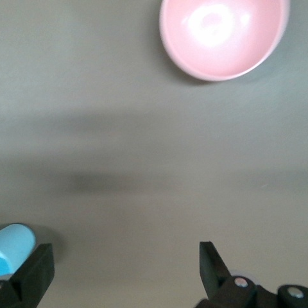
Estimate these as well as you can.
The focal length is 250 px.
Q1. How far is the pink bowl at pixel (224, 35) displaced sideways from the gripper fingers, in inches?
A1. right by 4.5 inches

Q2. please estimate depth for the pink bowl at pixel (224, 35)
I need it in inches.
A2. 12.3 inches

